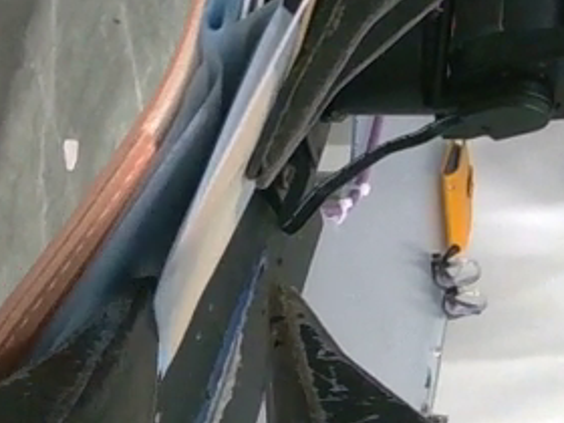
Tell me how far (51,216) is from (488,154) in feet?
3.039

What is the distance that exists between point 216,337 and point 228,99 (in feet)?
0.811

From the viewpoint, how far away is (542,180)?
115.3 centimetres

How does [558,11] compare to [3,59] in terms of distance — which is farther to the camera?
[558,11]

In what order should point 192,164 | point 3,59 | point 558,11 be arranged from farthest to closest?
point 558,11 > point 3,59 > point 192,164

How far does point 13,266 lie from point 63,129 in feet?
0.153

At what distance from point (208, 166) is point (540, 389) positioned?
157.0cm

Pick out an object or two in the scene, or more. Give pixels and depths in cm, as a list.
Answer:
- pale card (230, 160): 14.1 cm

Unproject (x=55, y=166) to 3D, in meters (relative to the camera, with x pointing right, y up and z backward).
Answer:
(-0.069, 0.014, -0.261)

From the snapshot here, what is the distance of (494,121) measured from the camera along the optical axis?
418 millimetres

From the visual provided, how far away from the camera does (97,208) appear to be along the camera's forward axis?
0.411 ft

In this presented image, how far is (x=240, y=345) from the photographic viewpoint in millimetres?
393

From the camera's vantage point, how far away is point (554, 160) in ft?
3.663

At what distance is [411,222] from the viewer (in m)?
0.758

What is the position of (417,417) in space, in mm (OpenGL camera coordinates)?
(13, -21, -88)

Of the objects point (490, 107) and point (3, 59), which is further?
point (490, 107)

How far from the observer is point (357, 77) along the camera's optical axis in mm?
445

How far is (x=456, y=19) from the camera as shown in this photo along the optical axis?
416 mm
